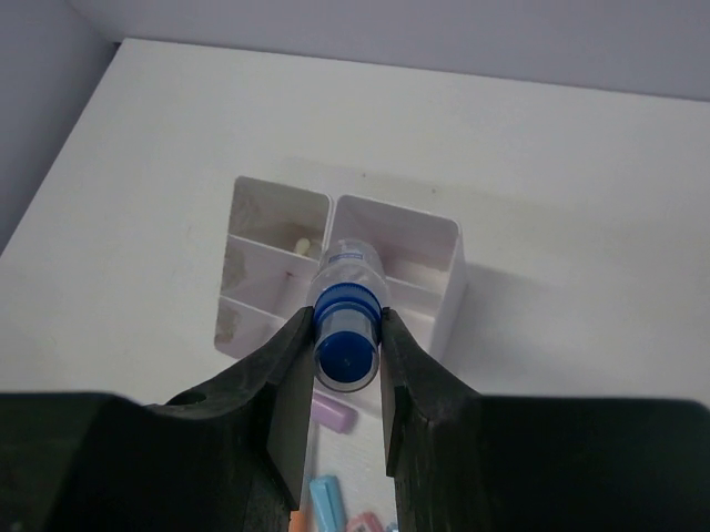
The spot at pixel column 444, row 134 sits 46.7cm from the camera.
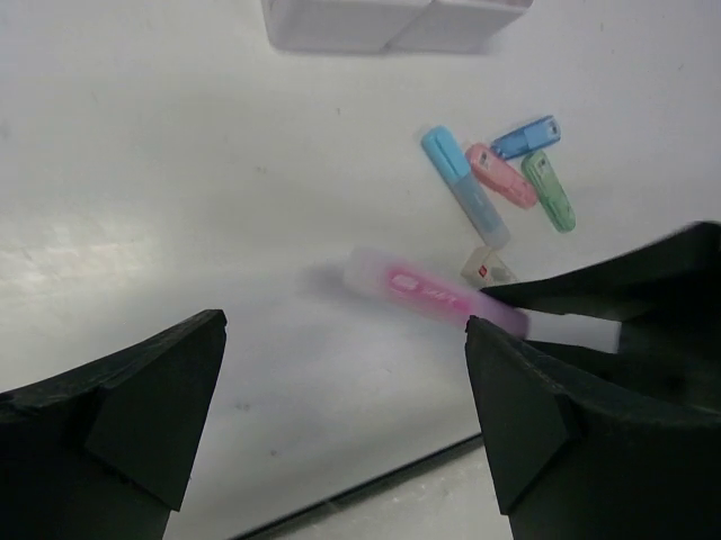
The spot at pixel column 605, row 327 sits 44.8cm from the camera.
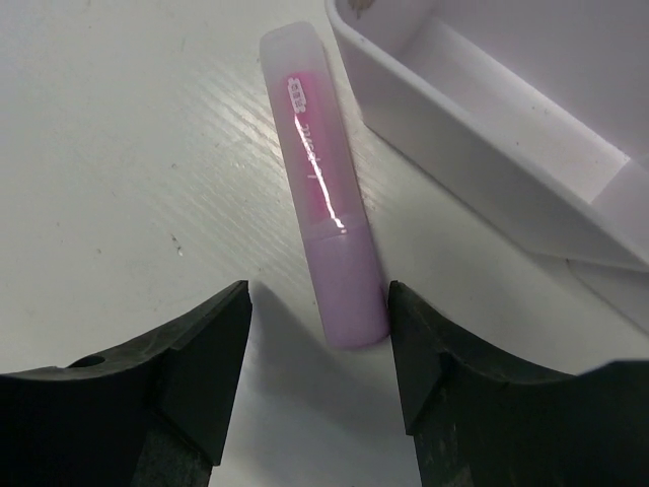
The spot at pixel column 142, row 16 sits 16.0cm from the camera.
